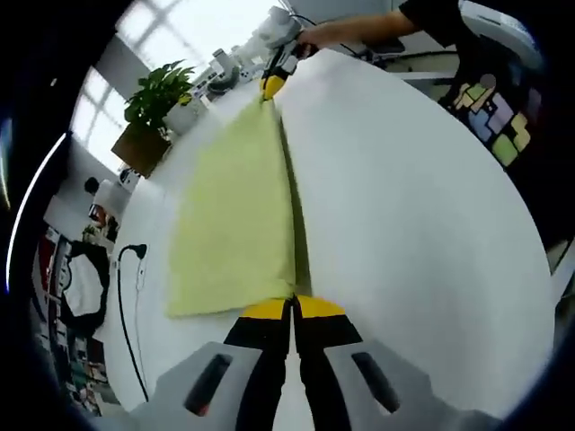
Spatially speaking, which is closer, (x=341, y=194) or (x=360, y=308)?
(x=360, y=308)

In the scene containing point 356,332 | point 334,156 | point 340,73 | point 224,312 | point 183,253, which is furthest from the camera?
point 340,73

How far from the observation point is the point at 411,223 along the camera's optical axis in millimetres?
125

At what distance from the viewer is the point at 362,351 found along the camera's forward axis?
0.170ft

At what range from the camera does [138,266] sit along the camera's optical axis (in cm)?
31.1

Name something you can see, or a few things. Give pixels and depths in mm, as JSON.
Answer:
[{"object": "yellow-green garment", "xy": [233, 206], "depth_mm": 220}, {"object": "white table", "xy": [404, 224], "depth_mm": 127}]

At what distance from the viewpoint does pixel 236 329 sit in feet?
0.231

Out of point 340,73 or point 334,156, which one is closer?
point 334,156

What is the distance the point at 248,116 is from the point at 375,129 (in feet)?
0.866

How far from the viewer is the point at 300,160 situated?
0.702 feet

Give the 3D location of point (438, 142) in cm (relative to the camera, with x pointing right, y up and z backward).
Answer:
(14.6, 7.2, -14.0)

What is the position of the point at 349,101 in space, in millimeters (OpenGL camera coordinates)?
(81, 162, -232)

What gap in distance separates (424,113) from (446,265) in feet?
0.579

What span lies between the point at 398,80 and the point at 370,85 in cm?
5.1

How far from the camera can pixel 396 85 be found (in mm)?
209

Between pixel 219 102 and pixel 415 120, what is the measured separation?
2.398 feet

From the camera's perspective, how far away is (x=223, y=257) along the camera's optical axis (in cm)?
18.5

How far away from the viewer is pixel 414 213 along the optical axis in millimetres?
126
